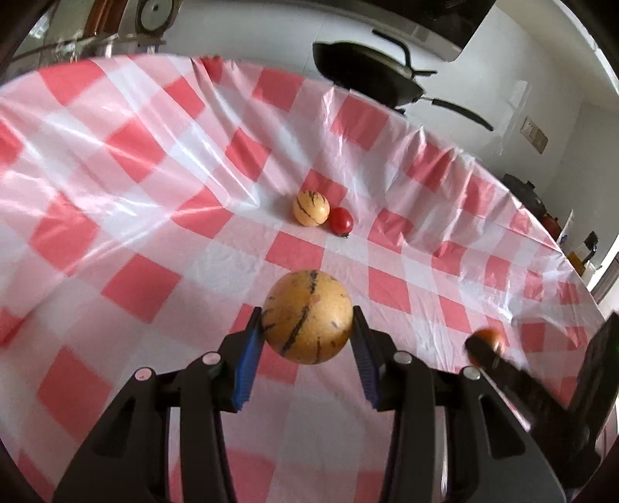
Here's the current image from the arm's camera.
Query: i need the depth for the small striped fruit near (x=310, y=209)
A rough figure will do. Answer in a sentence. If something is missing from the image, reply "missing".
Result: Relative to the camera, the small striped fruit near (x=310, y=209) sits at a depth of 28 centimetres.
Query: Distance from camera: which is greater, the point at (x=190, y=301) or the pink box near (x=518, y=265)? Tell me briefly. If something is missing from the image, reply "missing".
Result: missing
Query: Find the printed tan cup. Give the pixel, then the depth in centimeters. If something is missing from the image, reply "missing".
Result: missing
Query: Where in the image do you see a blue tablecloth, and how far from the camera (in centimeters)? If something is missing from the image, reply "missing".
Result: missing
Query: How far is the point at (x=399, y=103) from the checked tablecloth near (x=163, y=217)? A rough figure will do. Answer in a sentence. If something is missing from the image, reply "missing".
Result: The direct distance between the point at (x=399, y=103) and the checked tablecloth near (x=163, y=217) works out to 56 centimetres.
